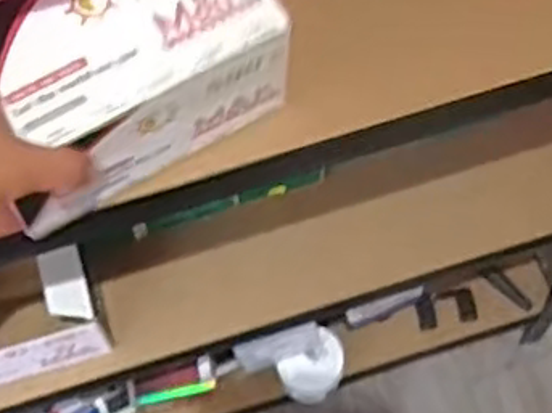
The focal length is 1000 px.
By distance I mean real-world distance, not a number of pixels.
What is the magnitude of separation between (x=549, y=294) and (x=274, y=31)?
0.79 meters

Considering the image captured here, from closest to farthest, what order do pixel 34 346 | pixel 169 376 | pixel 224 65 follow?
pixel 224 65 → pixel 34 346 → pixel 169 376

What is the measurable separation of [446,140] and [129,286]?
331 millimetres

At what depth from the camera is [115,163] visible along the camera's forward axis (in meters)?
0.56

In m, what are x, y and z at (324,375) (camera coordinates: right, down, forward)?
(0.056, 0.196, 1.171)

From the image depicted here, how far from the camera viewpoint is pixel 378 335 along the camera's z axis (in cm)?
123.7

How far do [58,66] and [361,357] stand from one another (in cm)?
78.9

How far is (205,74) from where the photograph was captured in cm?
53.4

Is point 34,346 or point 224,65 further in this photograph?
point 34,346

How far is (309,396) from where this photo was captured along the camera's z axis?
119.2 cm

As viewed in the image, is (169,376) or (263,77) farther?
(169,376)

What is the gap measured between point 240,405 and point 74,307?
419mm

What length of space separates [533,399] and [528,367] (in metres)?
0.04

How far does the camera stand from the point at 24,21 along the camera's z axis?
0.53m

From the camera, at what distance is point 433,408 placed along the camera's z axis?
1352 millimetres

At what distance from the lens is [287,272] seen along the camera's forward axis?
96.3cm

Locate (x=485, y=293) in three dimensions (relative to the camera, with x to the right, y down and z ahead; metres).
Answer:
(0.258, 0.107, 1.240)

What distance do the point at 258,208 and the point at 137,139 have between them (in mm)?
416

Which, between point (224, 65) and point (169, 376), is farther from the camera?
point (169, 376)

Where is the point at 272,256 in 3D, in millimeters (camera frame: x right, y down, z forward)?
(-3, 47, 961)

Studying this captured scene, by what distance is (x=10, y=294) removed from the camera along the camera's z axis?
919 millimetres

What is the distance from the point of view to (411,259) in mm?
964

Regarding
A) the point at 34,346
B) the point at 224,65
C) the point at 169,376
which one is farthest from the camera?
the point at 169,376
